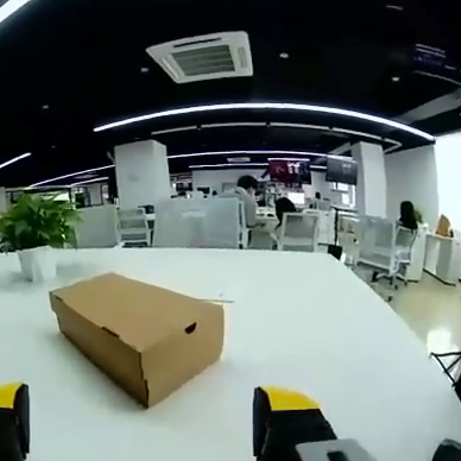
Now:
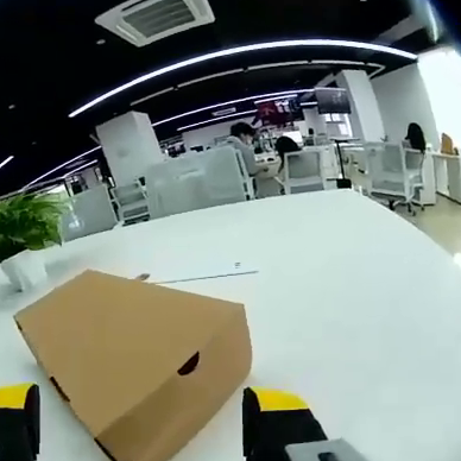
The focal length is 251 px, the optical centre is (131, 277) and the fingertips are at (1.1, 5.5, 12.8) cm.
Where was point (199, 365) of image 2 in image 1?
[193, 332]
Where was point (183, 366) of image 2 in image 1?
[187, 327]
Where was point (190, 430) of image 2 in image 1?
[176, 383]
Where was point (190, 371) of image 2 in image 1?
[190, 332]
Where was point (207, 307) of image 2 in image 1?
[201, 304]
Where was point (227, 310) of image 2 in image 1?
[213, 308]
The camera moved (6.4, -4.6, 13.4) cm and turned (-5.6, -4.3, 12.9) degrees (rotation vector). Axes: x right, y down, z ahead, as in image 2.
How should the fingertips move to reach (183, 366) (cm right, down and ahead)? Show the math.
In image 1: (187, 327)
Lens distortion: small
With the camera's turn undone = (187, 327) rotated by (5.6, 4.3, -12.9) degrees = (213, 287)
Shift in y = 287 - 366 = -79 px
Pixels from centre = 287 - 277 = 10 px
Depth = (focal length · move down - pixels from centre · move ahead) / shift = (251 · (-4.6) - 10 · 13.4) / (-79) = (-1154.6 - 134) / (-79) = -1288.6 / (-79) = 16.3 cm
Right of the camera ≈ 3.6 cm
Down from the camera ≈ 6.1 cm
From the fingertips = (right, down, depth) - fingertips = (3.6, 6.1, 16.3) - (1.1, 5.5, 12.8) = (2.5, 0.6, 3.5) cm
If I closed now, would that point be between the fingertips? no
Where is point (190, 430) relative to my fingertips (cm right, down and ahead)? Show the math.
In image 1: (176, 383)
Lens distortion: too large to triangulate
Estimated depth ≈ 17.8 cm
Right of the camera ≈ 5.0 cm
Down from the camera ≈ 12.9 cm
From the fingertips = (right, down, depth) - fingertips = (5.0, 12.9, 17.8) - (1.1, 5.5, 12.8) = (3.9, 7.4, 5.0) cm
If I closed now, would that point be between the fingertips? no
